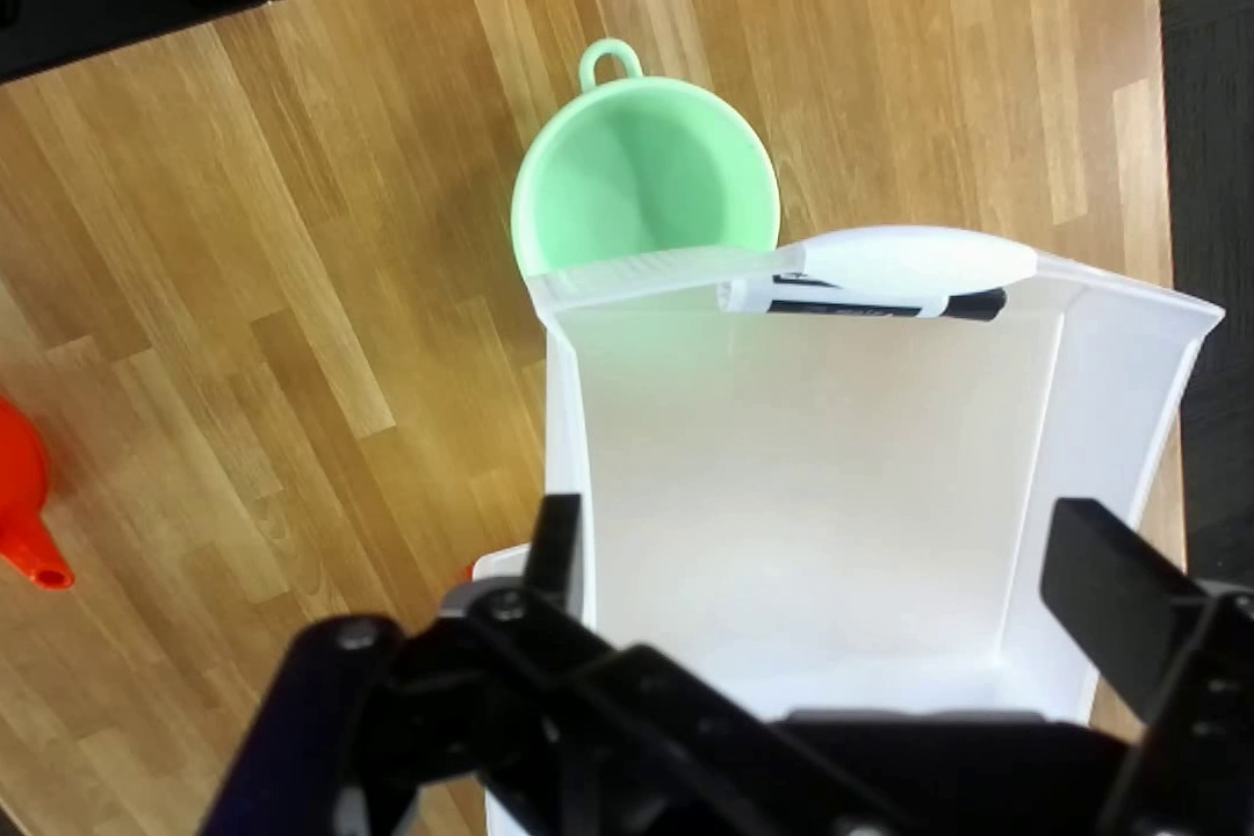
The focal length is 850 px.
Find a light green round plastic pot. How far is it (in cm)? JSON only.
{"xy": [646, 178], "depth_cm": 52.6}
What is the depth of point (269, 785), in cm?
8.3
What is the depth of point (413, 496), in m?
0.56
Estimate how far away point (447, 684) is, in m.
0.11
